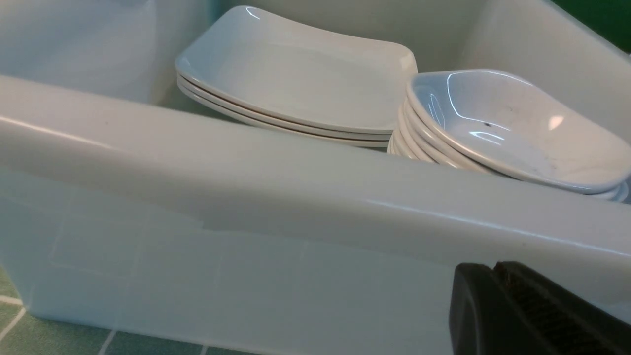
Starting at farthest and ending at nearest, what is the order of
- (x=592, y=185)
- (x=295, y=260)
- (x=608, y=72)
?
(x=608, y=72), (x=592, y=185), (x=295, y=260)

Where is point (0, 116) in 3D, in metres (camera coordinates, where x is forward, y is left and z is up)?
(0.122, 0.086, 0.018)

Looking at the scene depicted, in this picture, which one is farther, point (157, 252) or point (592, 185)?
point (592, 185)

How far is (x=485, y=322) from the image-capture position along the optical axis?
9.1 cm

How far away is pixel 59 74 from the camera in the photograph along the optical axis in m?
0.251

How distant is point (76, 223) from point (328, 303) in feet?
0.322

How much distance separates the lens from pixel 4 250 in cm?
18.0

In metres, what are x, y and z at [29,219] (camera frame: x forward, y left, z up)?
(0.161, 0.103, -0.013)

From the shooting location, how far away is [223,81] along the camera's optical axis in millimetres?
413

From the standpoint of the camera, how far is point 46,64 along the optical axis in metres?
0.237

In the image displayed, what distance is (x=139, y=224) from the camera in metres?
0.153

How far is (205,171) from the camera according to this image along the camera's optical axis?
0.402ft

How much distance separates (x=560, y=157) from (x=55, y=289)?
0.285m

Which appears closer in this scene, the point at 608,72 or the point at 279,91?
the point at 608,72

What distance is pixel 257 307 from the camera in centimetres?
19.0

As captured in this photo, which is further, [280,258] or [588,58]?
[588,58]

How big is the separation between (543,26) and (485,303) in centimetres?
42.6

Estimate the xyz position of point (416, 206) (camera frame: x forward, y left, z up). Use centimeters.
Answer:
(13.1, -2.9, -0.7)

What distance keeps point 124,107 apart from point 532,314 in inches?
4.72

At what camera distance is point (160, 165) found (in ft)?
0.399

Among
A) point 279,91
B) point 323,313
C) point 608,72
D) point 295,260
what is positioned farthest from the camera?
point 279,91

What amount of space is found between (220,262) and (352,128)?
23.3cm

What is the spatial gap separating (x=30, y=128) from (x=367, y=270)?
0.111 m
